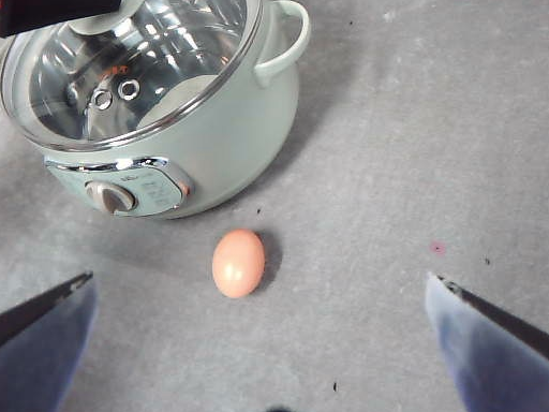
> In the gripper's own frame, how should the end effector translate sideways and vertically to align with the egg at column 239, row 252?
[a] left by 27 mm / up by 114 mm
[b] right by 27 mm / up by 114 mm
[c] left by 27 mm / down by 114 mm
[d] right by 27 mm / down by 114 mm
c
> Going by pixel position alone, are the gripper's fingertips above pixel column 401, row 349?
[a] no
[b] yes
b
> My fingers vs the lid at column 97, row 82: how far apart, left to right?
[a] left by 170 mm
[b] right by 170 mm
a
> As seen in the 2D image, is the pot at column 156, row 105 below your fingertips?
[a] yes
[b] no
b
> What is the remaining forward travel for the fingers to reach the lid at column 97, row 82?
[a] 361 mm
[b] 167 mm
a
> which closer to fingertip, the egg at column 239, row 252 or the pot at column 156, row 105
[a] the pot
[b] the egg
b
